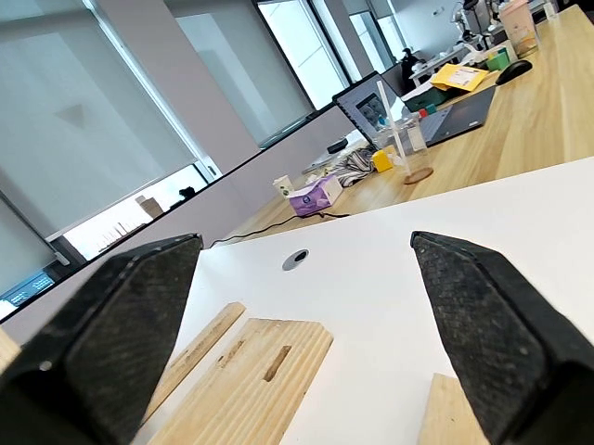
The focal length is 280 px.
How far back from the lens is the spot at pixel (511, 269) in inches? 2.5 inches
How far back from the lens is the spot at pixel (445, 110) in inches? 35.8 inches
How far back from the lens is the spot at pixel (384, 165) in inches? 30.3 inches
